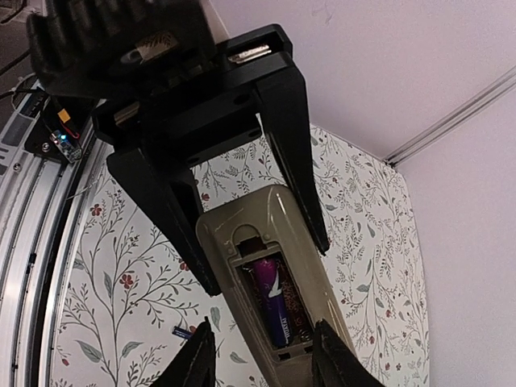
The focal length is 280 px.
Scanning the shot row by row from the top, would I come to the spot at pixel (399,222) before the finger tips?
yes

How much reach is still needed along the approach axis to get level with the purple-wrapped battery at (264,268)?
2.6 centimetres

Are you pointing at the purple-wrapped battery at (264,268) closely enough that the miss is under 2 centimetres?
yes

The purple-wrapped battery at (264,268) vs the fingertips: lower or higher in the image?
higher

